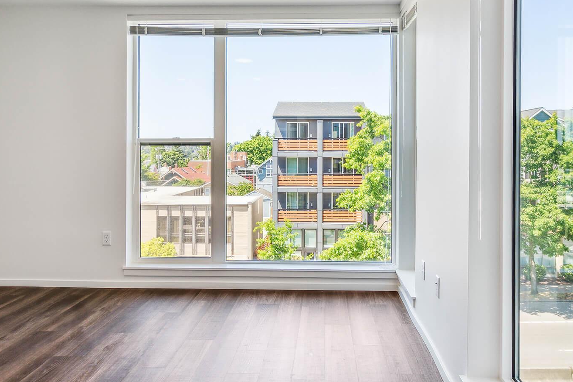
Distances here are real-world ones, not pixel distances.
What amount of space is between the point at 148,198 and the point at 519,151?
3315 millimetres

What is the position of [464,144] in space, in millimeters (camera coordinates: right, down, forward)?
(815, -214, 2148)

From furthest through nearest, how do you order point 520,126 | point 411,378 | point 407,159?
point 407,159 → point 411,378 → point 520,126

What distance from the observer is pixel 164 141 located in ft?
14.3

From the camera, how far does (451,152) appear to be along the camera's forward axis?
94.1 inches

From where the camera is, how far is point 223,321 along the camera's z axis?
3.50 metres

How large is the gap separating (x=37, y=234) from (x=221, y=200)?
164 cm

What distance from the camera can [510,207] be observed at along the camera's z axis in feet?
6.66

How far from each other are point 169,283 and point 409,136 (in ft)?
8.04

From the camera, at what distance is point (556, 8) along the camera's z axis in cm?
159

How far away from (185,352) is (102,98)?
2.40m

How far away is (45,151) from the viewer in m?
4.30

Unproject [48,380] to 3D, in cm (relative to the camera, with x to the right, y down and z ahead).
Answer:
(-124, 98, 264)

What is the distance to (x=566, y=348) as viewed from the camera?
5.21 feet

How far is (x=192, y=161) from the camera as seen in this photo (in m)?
4.37

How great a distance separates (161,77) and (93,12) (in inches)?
31.2

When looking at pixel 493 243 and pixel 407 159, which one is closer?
pixel 493 243

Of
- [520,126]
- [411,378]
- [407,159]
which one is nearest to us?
[520,126]

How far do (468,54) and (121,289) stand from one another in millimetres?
3513

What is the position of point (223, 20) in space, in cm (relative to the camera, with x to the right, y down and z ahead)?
(-55, -149, 410)

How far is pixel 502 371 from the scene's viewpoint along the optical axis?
211 centimetres

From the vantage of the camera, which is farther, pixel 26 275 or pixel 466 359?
pixel 26 275
